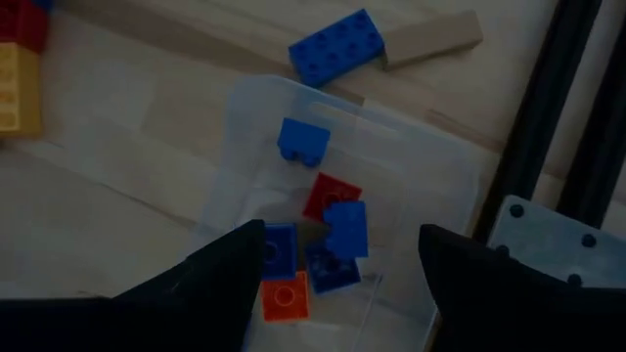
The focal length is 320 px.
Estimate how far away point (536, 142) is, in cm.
23.0
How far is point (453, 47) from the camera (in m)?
0.238
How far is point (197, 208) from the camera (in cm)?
24.0
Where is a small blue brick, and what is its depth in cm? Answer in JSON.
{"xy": [346, 44], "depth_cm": 22.8}
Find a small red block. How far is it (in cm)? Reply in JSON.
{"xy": [284, 292], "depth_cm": 21.5}
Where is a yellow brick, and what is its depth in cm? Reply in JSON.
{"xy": [21, 104], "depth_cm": 22.3}
